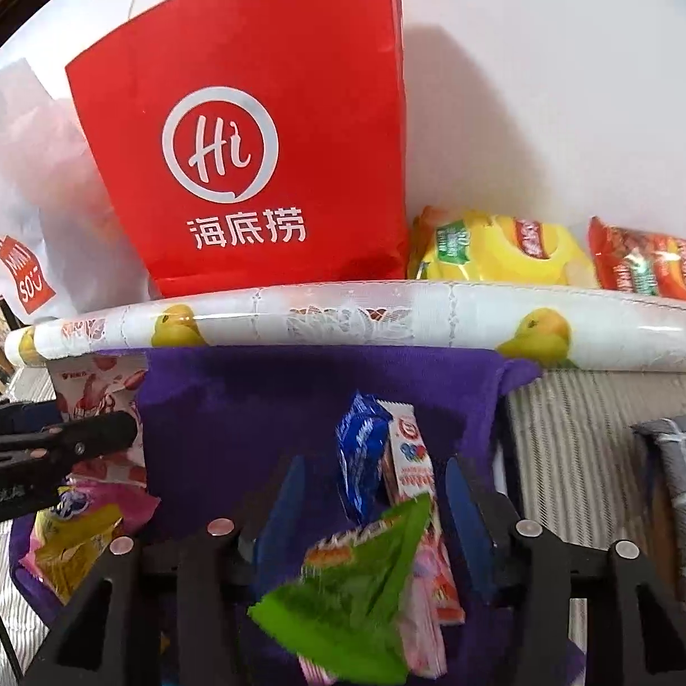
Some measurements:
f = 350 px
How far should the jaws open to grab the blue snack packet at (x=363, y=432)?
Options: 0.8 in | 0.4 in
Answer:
0.8 in
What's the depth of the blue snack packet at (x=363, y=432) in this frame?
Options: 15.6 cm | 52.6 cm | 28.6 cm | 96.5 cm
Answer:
15.6 cm
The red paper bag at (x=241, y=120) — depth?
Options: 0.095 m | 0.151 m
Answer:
0.151 m
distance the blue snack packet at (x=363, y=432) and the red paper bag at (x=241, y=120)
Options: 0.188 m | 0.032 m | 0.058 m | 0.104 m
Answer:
0.188 m
